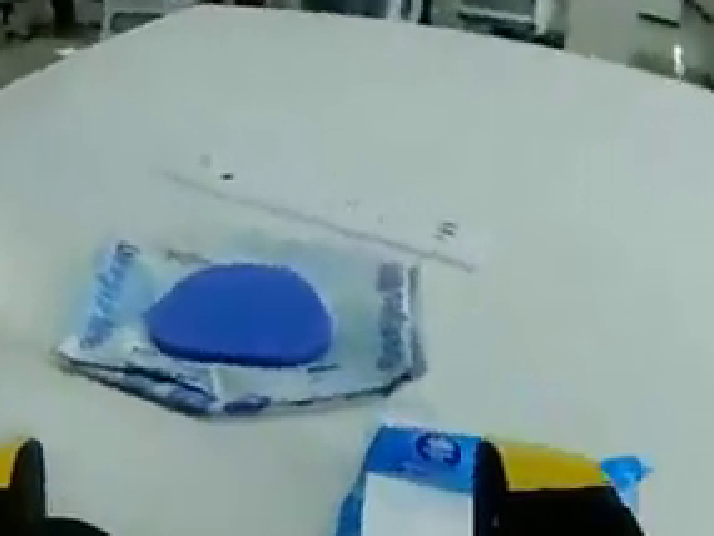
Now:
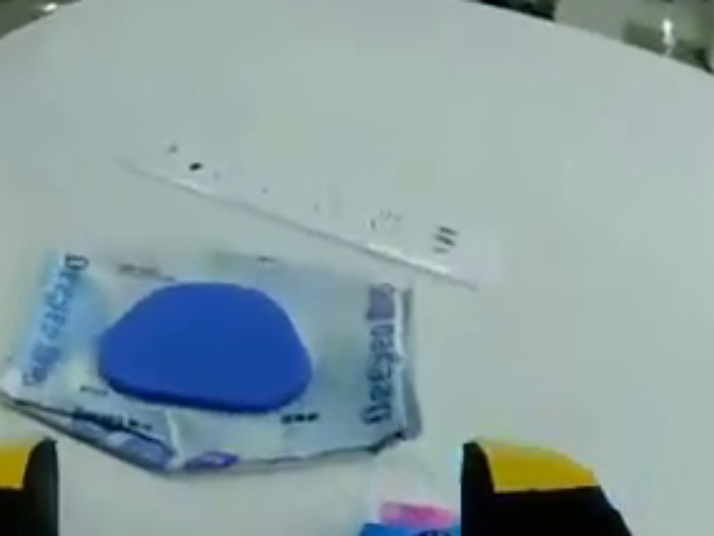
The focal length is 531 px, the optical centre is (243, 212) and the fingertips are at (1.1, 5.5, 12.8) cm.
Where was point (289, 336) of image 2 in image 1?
[314, 305]
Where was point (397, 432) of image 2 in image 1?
[404, 373]
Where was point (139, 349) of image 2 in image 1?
[183, 317]
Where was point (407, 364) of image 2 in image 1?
[413, 322]
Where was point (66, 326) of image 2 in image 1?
[118, 302]
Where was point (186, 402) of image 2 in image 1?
[225, 359]
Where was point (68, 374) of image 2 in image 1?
[122, 338]
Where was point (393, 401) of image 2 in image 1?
[401, 349]
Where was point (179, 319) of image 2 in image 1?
[218, 293]
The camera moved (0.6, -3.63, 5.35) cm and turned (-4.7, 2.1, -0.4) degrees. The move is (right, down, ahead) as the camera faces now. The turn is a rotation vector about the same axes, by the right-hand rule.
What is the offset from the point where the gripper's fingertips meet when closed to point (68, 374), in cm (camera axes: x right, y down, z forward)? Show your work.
In image 1: (122, 338)
Lens distortion: too large to triangulate
Depth by eye ≈ 26.5 cm
Right of the camera ≈ -9.4 cm
Down from the camera ≈ 8.7 cm
Offset = (right, down, depth) − fingertips = (-9.4, 8.7, 26.5) − (1.1, 5.5, 12.8) = (-10.5, 3.2, 13.7) cm
Would closing now pinch that exact spot? no
